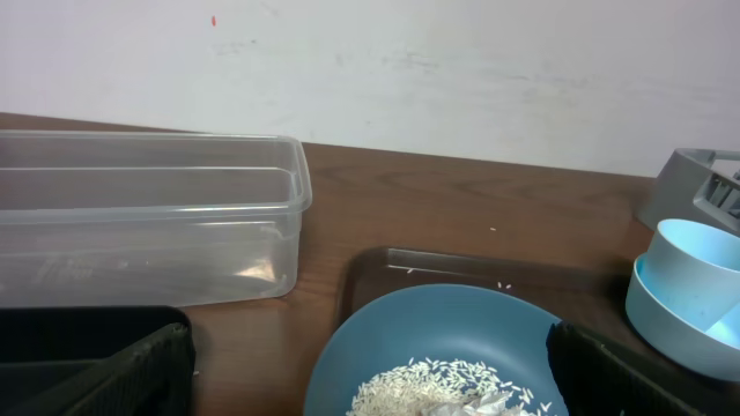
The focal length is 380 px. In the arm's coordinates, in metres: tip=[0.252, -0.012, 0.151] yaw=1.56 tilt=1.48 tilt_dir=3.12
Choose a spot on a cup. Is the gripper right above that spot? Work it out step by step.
Cup: at (697, 265)
Going straight down, the gripper lands: below the picture
Error right in the picture ≈ 0.259 m
Error up in the picture ≈ 0.156 m
Picture right, in the arm's axes = (cos(yaw), sin(yaw)) = (cos(1.56), sin(1.56)) = (0.011, 1.000)
Picture up, in the arm's axes = (-sin(yaw), cos(yaw)) = (-1.000, 0.011)
Move = error right × picture right + error up × picture up = 0.259 × (0.011, 1.000) + 0.156 × (-1.000, 0.011) = (-0.153, 0.261) m
Target = tip + move = (0.252, -0.012) + (-0.153, 0.261) = (0.099, 0.249) m
Length of the move = √((-0.153)² + 0.261²) = 0.303 m
Lined up (within 0.02 m)? 0.303 ≥ 0.02, so no
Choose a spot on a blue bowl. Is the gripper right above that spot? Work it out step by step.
Blue bowl: at (445, 322)
Going straight down, the gripper lands: below the picture
Error right in the picture ≈ 0.080 m
Error up in the picture ≈ 0.147 m
Picture right, in the arm's axes = (cos(yaw), sin(yaw)) = (cos(1.56), sin(1.56)) = (0.011, 1.000)
Picture up, in the arm's axes = (-sin(yaw), cos(yaw)) = (-1.000, 0.011)
Move = error right × picture right + error up × picture up = 0.080 × (0.011, 1.000) + 0.147 × (-1.000, 0.011) = (-0.146, 0.082) m
Target = tip + move = (0.252, -0.012) + (-0.146, 0.082) = (0.106, 0.070) m
Length of the move = √((-0.146)² + 0.082²) = 0.167 m
Lined up (within 0.02 m)? 0.167 ≥ 0.02, so no
